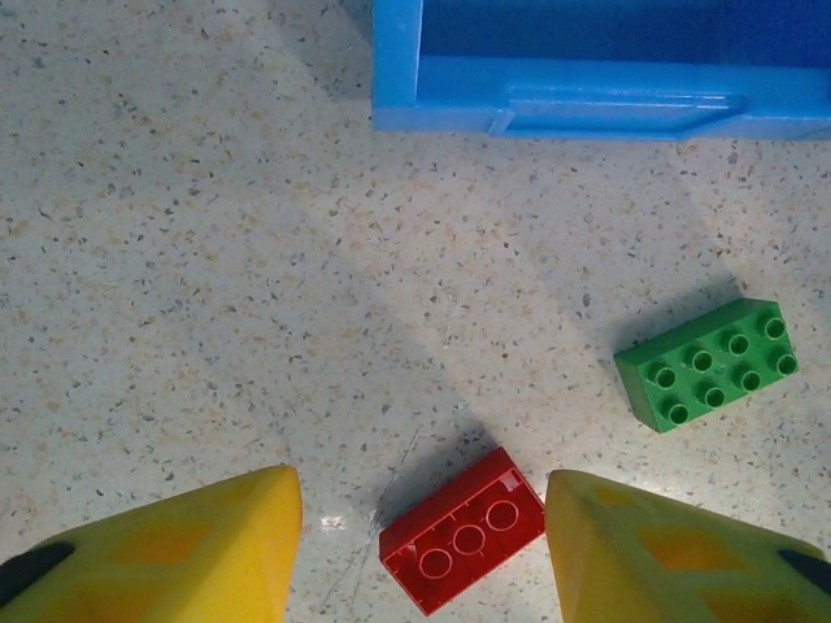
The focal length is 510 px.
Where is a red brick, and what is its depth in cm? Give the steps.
Position in the image: (464, 530)
Opposite edges: (396, 580), (529, 484)
Apparent size = sqrt((529 - 396)^2 + (580 - 484)^2) = 164 px
True size ≈ 6.3 cm
Distance from the camera = focal length * true size / apparent size = 510 * 6.3 / 164 = 19.6 cm
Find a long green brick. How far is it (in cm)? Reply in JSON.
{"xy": [708, 362], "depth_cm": 19.6}
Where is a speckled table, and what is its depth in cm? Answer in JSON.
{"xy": [195, 260], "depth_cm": 19.5}
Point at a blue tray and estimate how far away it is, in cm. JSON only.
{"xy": [584, 104], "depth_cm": 14.9}
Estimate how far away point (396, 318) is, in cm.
20.5
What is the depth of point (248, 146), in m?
0.191
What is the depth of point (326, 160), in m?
0.195
